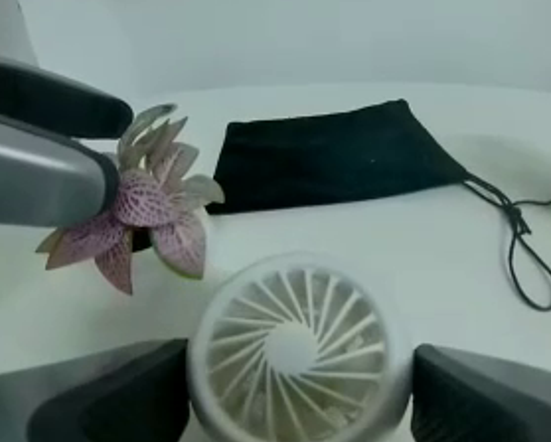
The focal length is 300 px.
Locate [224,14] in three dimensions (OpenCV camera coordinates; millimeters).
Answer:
(-92, -340, 432)

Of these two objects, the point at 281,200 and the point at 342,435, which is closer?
the point at 342,435

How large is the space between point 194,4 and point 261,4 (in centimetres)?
12.0

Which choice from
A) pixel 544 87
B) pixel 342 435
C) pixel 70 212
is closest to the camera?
pixel 342 435

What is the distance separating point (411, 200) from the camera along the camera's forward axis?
0.653ft

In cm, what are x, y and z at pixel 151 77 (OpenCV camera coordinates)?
(-25.2, -28.0, 54.0)

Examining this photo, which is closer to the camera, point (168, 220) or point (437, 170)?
point (168, 220)

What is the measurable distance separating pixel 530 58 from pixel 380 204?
439mm

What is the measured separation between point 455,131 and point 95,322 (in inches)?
13.52

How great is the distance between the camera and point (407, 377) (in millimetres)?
71

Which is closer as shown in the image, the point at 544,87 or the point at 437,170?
the point at 437,170

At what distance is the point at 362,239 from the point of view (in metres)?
0.182

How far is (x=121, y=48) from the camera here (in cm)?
50.5

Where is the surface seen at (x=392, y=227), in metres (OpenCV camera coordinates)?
(0.075, 0.005, 0.184)

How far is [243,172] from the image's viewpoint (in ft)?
0.809

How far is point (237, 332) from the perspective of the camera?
0.274ft

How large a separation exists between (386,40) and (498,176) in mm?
318

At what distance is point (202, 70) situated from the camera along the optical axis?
50.8 centimetres

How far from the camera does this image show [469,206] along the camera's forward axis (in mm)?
185

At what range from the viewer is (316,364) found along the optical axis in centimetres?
7.4

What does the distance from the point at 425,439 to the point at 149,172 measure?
0.143 meters

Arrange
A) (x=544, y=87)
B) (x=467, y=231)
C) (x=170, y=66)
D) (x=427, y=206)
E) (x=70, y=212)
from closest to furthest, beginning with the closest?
(x=70, y=212) < (x=467, y=231) < (x=427, y=206) < (x=544, y=87) < (x=170, y=66)

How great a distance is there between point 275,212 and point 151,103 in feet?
1.312
